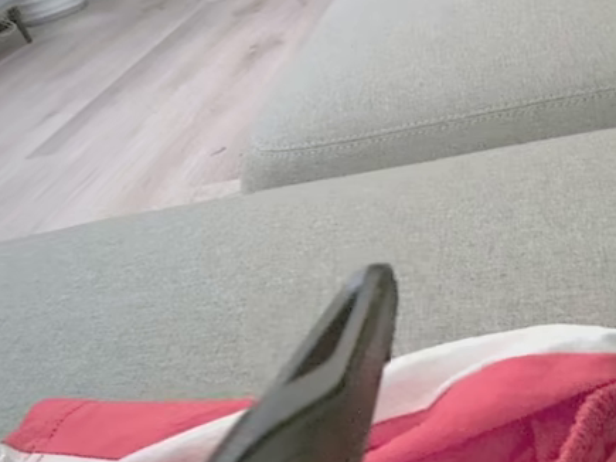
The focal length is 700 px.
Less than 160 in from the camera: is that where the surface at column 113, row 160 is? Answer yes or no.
yes
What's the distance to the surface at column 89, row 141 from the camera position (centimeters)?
192.7 cm
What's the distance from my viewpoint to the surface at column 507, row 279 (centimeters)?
30.3 cm
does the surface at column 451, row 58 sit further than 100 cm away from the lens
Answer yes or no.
no
